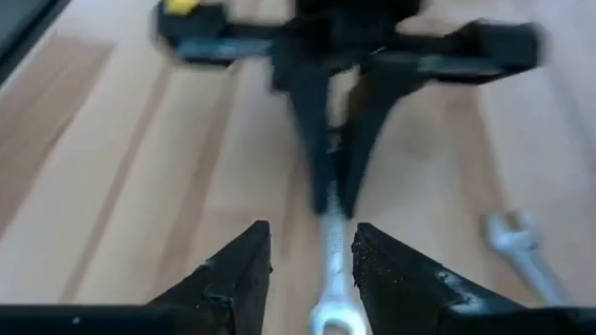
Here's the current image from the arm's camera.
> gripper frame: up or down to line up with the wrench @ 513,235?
Down
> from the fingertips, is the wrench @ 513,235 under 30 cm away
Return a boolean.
True
